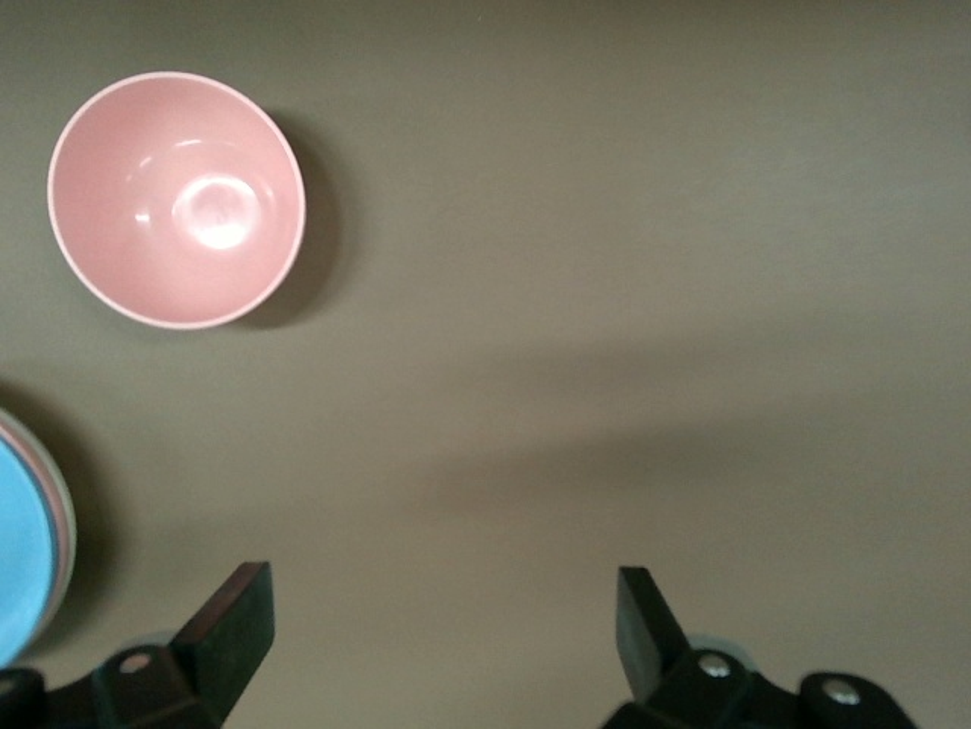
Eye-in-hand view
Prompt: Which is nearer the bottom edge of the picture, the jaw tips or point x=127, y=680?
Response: Point x=127, y=680 is nearer the bottom of the picture than the jaw tips.

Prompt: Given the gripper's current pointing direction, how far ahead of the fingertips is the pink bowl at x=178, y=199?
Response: About 0.209 meters, forward only.

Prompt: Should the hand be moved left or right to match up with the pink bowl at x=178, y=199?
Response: Should be left.

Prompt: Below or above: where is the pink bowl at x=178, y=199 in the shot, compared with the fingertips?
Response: In the shot, the pink bowl at x=178, y=199 is above the fingertips.

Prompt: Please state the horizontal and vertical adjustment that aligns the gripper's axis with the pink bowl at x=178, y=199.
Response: Move 0.176 meters to the left and 0.138 meters up.

